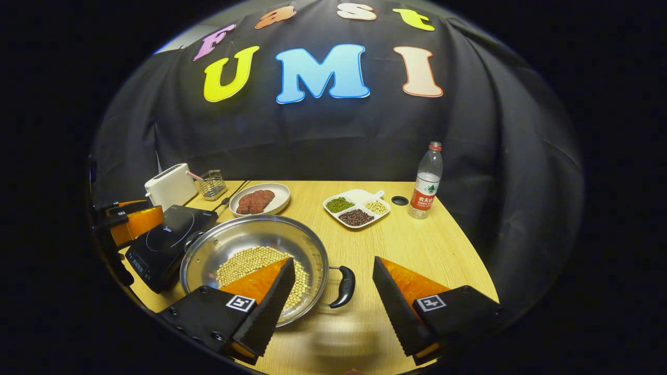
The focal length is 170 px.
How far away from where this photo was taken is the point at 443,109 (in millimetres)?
471

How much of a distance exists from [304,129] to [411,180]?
49.5cm

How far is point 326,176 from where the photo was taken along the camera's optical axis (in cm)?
68.9

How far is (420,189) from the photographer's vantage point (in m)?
0.381

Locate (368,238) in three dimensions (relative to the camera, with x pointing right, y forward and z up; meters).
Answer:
(0.078, 0.370, -0.123)

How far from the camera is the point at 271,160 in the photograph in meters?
0.679

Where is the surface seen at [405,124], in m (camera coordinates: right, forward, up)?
(0.263, 0.539, 0.282)

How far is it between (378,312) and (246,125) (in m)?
0.820

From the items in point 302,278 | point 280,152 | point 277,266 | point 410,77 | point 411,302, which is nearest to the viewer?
point 411,302

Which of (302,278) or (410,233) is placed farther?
(410,233)

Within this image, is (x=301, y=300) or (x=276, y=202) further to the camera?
(x=276, y=202)

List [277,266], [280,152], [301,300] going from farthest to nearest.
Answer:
[280,152]
[301,300]
[277,266]

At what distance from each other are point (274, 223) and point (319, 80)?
566 mm

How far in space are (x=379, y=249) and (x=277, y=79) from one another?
74.1cm

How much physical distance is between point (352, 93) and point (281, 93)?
10.76 inches

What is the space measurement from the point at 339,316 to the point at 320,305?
3.9 cm

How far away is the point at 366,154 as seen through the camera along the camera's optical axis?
0.623m

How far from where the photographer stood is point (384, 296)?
0.099 metres

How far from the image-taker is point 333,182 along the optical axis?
2.187 ft

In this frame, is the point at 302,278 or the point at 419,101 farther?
the point at 419,101

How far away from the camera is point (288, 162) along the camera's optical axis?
0.676 metres

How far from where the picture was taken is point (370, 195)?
20.44 inches

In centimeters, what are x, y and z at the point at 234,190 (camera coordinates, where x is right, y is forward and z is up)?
(-42.1, 61.8, 0.5)
